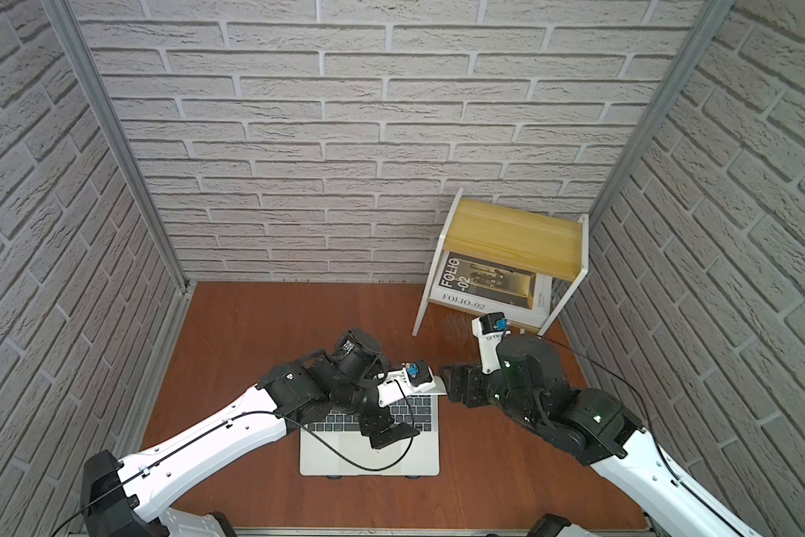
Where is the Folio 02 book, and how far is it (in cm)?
(467, 280), 96.2 cm
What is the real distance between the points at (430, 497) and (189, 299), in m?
0.879
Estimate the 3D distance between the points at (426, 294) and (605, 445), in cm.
57.1
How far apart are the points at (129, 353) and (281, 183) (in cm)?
57.6
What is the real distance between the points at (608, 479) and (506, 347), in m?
0.191
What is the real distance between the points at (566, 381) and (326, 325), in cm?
70.6
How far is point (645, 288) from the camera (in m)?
0.891
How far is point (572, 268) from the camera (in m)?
0.808
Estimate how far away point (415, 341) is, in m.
1.097
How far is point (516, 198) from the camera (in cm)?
103.6
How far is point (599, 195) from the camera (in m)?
1.015
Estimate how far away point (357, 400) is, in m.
0.580
